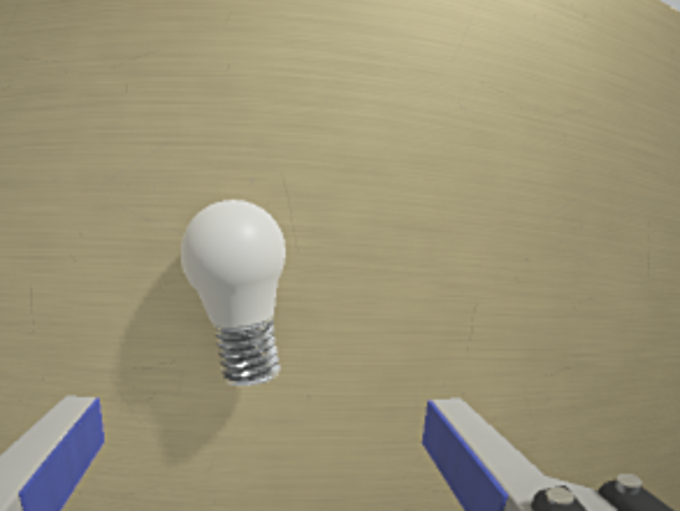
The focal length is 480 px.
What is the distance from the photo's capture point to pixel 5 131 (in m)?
0.179

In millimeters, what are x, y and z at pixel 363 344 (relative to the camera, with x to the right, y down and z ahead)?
(12, 43, 226)

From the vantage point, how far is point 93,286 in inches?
7.79

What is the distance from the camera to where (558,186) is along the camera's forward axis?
0.235 m

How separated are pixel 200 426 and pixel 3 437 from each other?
11.5 centimetres

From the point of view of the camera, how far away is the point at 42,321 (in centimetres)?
19.5

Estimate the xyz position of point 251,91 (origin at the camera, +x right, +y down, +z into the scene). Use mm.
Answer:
(-37, -73, 200)

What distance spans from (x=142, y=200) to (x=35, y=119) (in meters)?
0.067

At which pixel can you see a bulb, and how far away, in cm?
(237,284), 17.1 cm

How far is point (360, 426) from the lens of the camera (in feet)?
0.764

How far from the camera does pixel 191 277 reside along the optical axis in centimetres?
17.4

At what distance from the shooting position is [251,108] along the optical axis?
0.201 m

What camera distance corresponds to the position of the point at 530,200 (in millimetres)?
233
